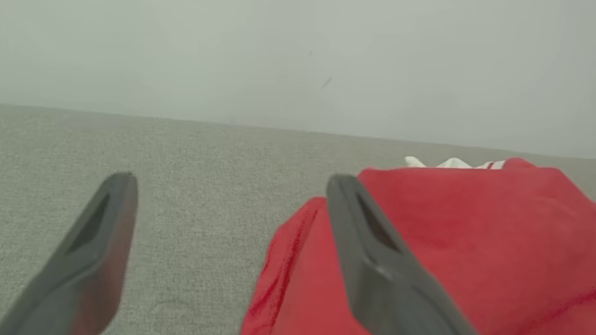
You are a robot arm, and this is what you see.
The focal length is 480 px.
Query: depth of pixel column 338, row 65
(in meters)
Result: 0.645
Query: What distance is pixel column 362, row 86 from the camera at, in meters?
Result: 0.669
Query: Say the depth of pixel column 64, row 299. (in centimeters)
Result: 7.1
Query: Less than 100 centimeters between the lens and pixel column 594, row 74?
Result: yes
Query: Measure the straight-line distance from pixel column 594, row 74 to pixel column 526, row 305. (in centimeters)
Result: 63.6
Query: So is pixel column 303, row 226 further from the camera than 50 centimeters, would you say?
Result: no
